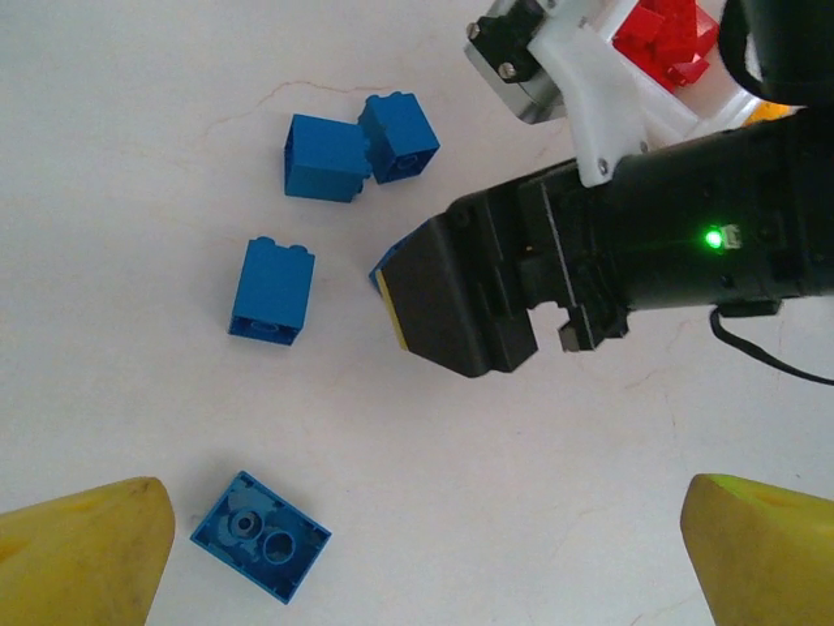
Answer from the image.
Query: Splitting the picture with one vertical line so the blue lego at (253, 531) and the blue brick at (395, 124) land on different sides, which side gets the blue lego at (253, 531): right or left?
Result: Left
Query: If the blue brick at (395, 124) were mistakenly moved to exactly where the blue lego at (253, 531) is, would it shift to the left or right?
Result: Left
